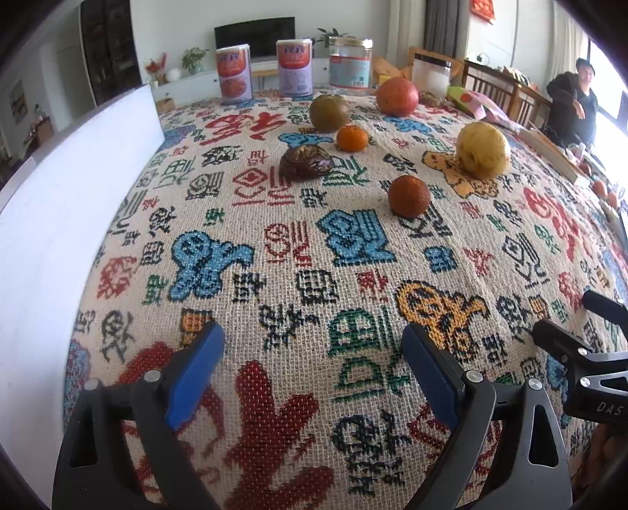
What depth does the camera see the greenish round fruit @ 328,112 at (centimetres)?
23.3 cm

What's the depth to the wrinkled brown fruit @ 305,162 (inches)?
7.1 in

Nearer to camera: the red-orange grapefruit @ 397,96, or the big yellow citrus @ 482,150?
The big yellow citrus

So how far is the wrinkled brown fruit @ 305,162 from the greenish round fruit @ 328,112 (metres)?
0.104 m

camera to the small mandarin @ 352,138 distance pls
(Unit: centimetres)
21.7 cm

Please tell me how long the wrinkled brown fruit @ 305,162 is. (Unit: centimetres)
4.4 cm

